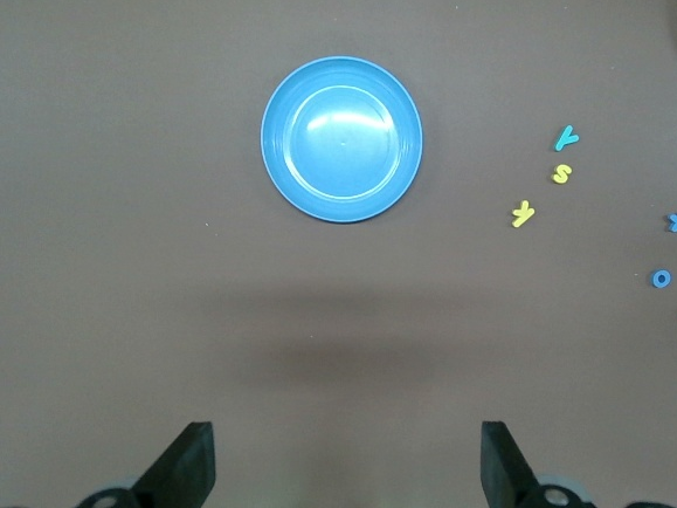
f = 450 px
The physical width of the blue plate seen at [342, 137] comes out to 197 mm.
